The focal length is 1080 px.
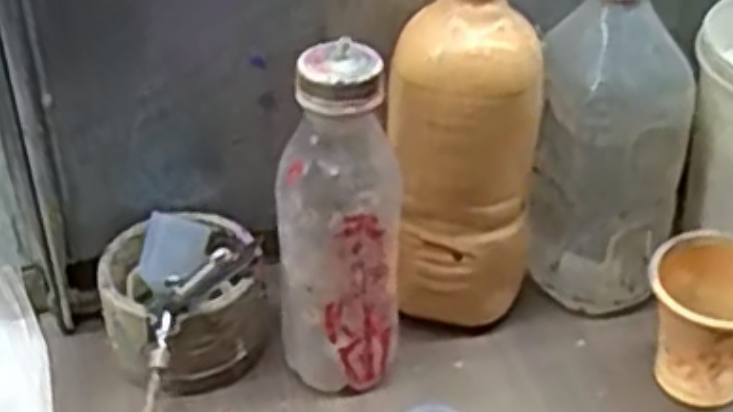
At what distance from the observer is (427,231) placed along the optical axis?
57.6 cm

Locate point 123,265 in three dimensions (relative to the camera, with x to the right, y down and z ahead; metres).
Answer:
(-0.135, 0.033, 0.594)

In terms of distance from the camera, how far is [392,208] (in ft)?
1.761

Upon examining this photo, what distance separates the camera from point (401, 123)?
0.540 metres

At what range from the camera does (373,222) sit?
51.7cm

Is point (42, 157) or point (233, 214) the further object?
point (233, 214)

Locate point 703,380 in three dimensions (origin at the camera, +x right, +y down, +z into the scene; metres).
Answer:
(0.171, 0.089, 0.559)

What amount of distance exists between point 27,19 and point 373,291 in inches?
8.51

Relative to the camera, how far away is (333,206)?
0.515 meters

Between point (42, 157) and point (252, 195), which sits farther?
point (252, 195)

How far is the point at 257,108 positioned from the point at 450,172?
114 mm

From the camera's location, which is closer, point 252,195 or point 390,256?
point 390,256

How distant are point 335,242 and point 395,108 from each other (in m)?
0.079

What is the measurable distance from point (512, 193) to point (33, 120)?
251 millimetres

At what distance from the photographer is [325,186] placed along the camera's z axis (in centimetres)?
51.2

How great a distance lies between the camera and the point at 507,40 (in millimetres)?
530

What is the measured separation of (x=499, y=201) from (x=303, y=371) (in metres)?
0.140

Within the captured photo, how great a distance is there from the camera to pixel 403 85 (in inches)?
20.96

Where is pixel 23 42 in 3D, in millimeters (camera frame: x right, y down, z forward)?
(-167, -79, 517)

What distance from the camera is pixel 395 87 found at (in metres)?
0.541

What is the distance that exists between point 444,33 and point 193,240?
185 mm
